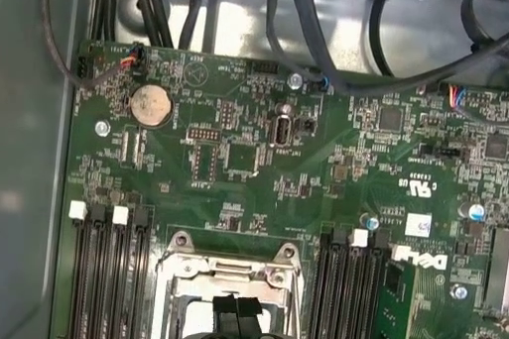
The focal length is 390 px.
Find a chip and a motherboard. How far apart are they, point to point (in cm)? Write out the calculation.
Chip: pixel (497, 144), depth ≈ 20.5 cm
Motherboard: pixel (371, 218), depth ≈ 19.8 cm
Difference in the image plane ≈ 8.0 cm
Depth difference = 20.5 - 19.8 = 0.7 cm
Straight-line distance = sqrt(difference in the image plane^2 + depth difference^2) = sqrt(8.0^2 + 0.7^2) = 8.0 cm
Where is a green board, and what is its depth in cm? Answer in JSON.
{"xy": [396, 159], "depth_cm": 20.5}
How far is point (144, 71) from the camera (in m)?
0.201
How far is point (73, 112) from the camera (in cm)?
20.2
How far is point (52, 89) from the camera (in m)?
0.179
